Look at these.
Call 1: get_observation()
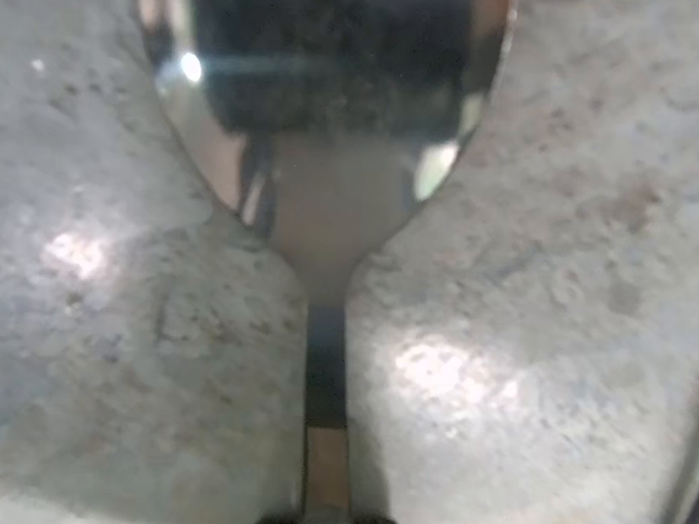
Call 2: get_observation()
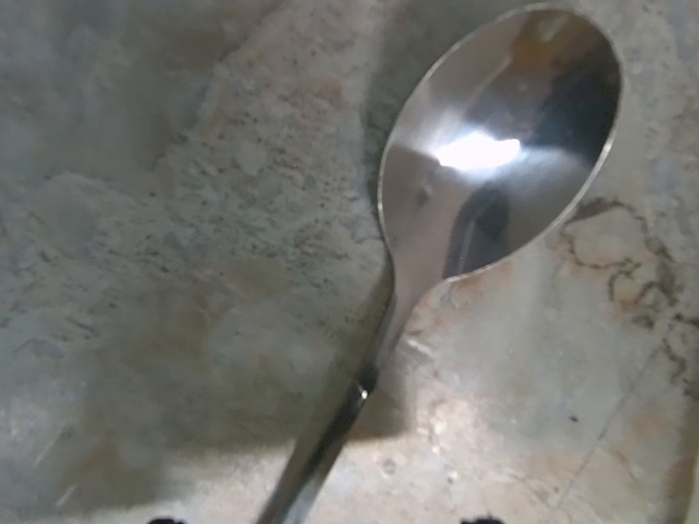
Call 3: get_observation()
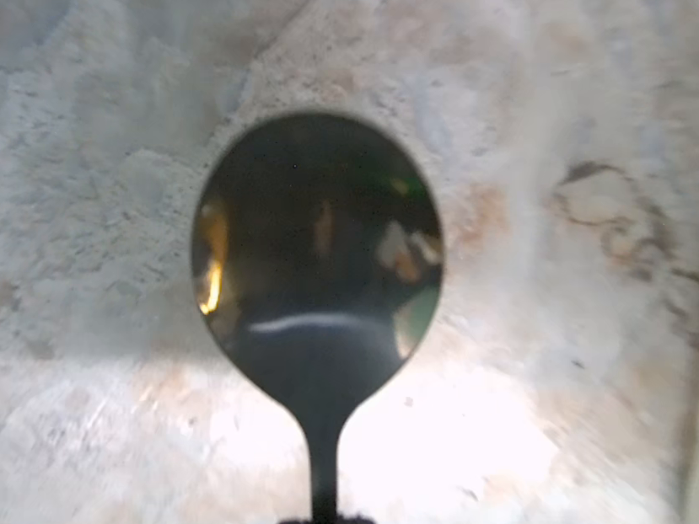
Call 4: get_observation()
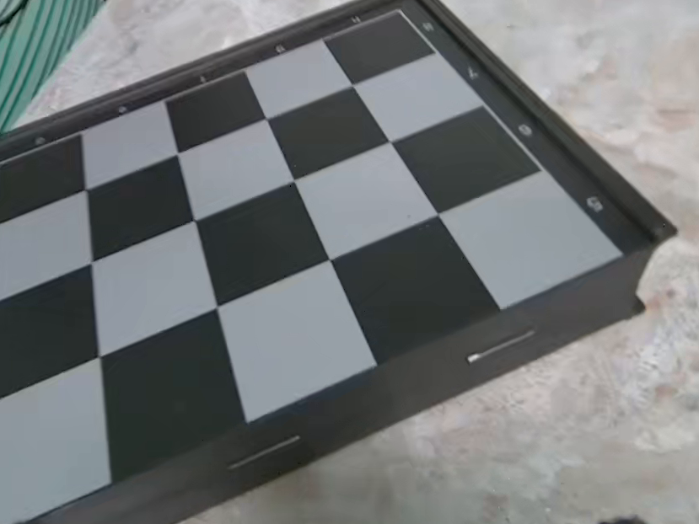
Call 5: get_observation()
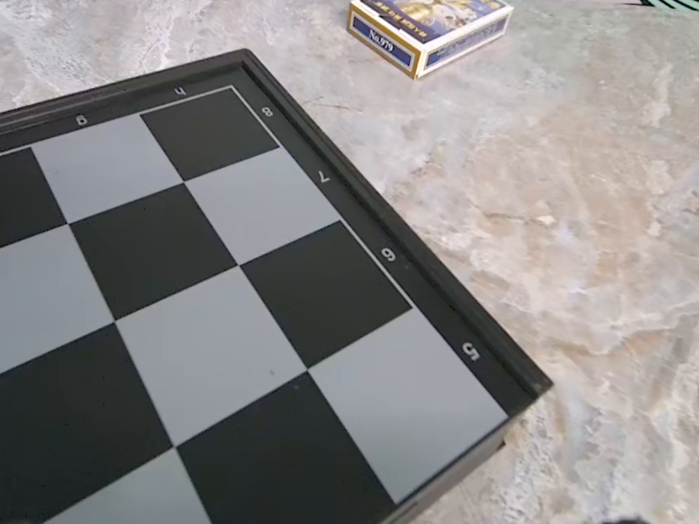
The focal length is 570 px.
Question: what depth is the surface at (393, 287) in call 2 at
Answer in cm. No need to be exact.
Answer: 10 centimeters

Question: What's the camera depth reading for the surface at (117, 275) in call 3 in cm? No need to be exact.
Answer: 12 centimeters

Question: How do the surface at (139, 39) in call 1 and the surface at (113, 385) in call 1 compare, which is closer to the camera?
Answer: The surface at (139, 39) in call 1

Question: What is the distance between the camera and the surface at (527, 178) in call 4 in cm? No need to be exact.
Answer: 19 centimeters

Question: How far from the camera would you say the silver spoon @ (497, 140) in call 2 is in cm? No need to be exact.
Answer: 9 centimeters

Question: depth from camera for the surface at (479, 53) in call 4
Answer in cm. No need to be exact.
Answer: 24 centimeters

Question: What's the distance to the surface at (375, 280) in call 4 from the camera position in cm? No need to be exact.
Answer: 18 centimeters

